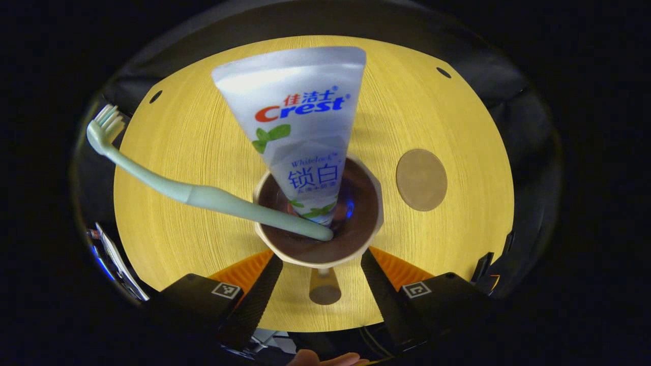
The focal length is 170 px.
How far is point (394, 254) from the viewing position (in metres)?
0.247

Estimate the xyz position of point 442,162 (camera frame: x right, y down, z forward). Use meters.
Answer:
(0.250, -0.058, 0.271)

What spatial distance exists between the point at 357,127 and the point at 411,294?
272 mm

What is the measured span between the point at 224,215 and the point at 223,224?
0.018 meters

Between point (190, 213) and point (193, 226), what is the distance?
0.028m

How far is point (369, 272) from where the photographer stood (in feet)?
0.394

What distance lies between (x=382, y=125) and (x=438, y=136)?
14.7 centimetres

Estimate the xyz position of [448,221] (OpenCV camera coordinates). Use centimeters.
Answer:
(27.0, 8.6, 26.7)

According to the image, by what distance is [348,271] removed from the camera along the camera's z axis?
0.239 m

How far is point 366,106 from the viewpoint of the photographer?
0.268 m

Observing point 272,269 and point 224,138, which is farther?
point 224,138

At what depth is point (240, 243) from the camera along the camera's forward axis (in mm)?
227

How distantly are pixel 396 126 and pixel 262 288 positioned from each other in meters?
0.334

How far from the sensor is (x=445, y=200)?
267 millimetres

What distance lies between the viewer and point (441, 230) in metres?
0.261

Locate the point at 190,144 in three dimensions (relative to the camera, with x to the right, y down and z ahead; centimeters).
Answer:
(-26.7, -9.7, 23.3)

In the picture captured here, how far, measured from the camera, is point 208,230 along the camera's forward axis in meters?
0.222

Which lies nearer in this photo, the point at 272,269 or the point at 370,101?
the point at 272,269

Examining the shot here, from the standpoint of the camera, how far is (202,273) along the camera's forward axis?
20.9cm

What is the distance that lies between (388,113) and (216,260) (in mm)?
449
